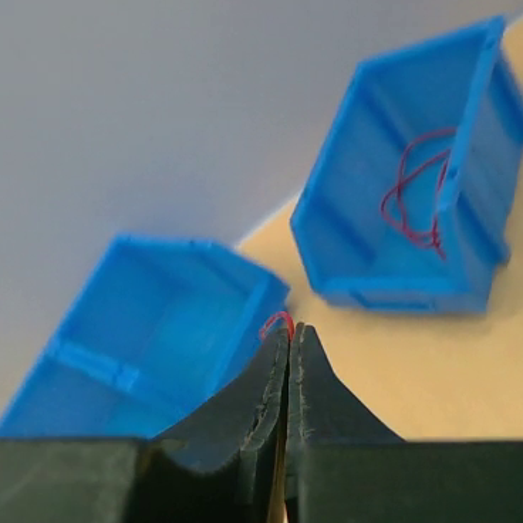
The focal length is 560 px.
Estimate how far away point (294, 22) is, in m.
0.580
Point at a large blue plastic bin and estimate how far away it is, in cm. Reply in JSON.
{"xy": [446, 81], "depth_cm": 53.3}
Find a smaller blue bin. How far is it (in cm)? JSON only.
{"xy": [162, 326], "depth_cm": 70.5}
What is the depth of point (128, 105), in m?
0.587
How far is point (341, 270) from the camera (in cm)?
51.3
